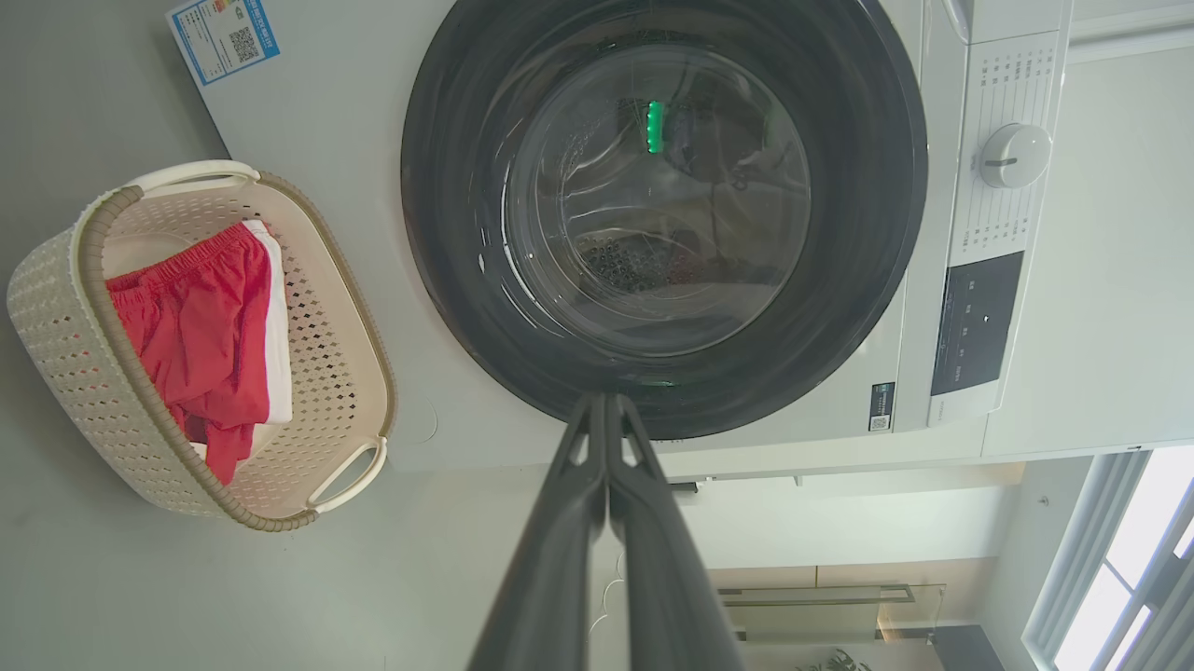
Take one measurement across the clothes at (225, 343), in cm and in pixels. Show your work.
Actual size ≈ 16.4 cm
Endpoints: (184, 250), (261, 425)
Size in the image = √((261 − 184)² + (425 − 250)²) = 191 px
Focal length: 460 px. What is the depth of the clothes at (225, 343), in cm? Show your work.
Depth = focal length × actual size ÷ size in the image = 460 × 16.4 ÷ 191 = 39.5 cm
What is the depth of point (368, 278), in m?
0.510
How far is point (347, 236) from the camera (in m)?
0.490
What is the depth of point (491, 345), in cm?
46.0
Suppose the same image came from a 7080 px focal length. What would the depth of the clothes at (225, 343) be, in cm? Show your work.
Depth = focal length × actual size ÷ size in the image = 7080 × 16.4 ÷ 191 = 607.9 cm
